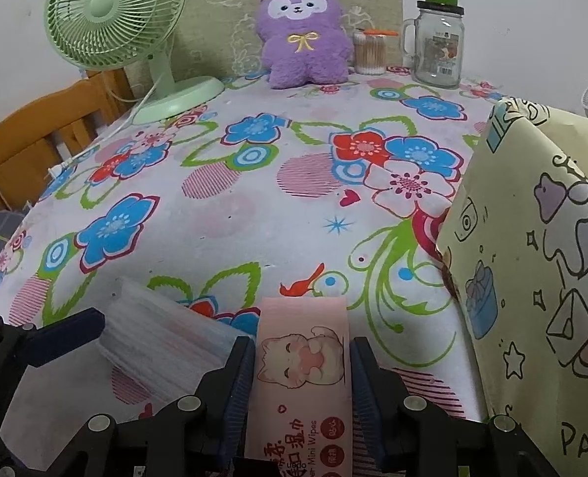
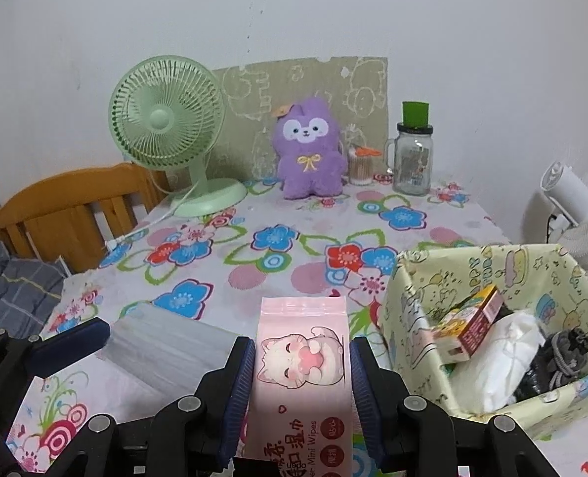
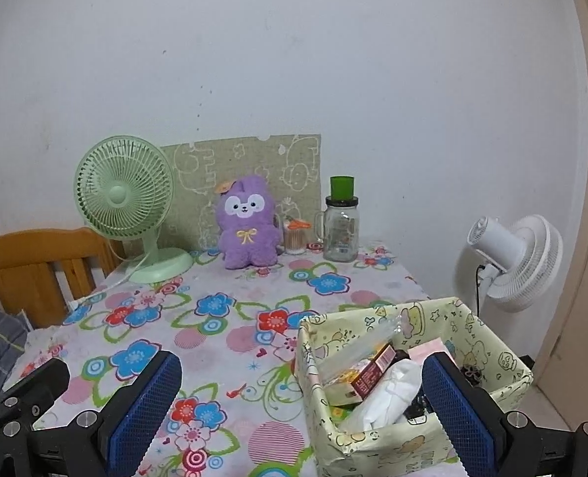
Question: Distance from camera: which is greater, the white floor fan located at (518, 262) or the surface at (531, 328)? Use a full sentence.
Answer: Of the white floor fan located at (518, 262) and the surface at (531, 328), the camera is farther from the surface at (531, 328).

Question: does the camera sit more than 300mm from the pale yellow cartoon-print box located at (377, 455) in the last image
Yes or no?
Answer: No

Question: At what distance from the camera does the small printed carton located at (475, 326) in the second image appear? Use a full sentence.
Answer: The estimated depth of the small printed carton located at (475, 326) in the second image from the camera is 185mm.

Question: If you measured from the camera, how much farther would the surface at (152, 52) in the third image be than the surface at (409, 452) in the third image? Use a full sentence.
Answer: The distance from the camera to the surface at (152, 52) in the third image exceeds that to the surface at (409, 452) in the third image by 439mm.

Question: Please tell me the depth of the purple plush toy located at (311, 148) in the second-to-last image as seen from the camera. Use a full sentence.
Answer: The camera sees the purple plush toy located at (311, 148) in the second-to-last image at a depth of 574mm.

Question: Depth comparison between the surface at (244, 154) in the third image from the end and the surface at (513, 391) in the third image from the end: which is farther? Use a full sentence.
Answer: Of the surface at (244, 154) in the third image from the end and the surface at (513, 391) in the third image from the end, the more remote from the camera is the surface at (244, 154) in the third image from the end.

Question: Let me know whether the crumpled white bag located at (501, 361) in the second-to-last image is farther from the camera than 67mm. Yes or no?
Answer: Yes

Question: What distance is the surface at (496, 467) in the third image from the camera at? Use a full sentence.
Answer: The distance from the camera to the surface at (496, 467) in the third image is 47mm.

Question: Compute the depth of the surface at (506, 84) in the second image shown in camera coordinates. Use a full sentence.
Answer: The camera is separated from the surface at (506, 84) in the second image shown by 538mm.

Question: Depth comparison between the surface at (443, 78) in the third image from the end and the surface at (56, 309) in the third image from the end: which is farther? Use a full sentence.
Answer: As for the surface at (443, 78) in the third image from the end and the surface at (56, 309) in the third image from the end, the farther away is the surface at (443, 78) in the third image from the end.

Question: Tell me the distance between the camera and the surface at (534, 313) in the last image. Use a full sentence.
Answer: By my estimate, the surface at (534, 313) in the last image is 941mm from the camera.

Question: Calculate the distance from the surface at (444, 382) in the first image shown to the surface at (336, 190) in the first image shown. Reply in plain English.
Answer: Straight-line distance, the surface at (444, 382) in the first image shown to the surface at (336, 190) in the first image shown: 147mm.

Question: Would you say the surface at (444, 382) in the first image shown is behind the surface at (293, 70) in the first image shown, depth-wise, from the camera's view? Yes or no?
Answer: No

